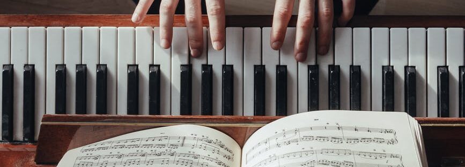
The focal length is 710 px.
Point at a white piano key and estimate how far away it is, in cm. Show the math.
Position in the image: (18, 76)
Edge pixels: (16, 140), (19, 27)
Size in the image = √((19 - 16)² + (140 - 27)²) = 113 px
Real size ≈ 14.5 cm
Distance from the camera = focal length · real size / size in the image = 710 · 14.5 / 113 = 91.1 cm
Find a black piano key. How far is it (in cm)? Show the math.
Position in the image: (28, 103)
Edge pixels: (28, 141), (29, 65)
Size in the image = √((29 - 28)² + (141 - 65)²) = 76 px
Real size ≈ 9.7 cm
Distance from the camera = focal length · real size / size in the image = 710 · 9.7 / 76 = 90.6 cm
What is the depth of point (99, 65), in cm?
90.3
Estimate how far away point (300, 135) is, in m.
0.783
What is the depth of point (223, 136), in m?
0.819
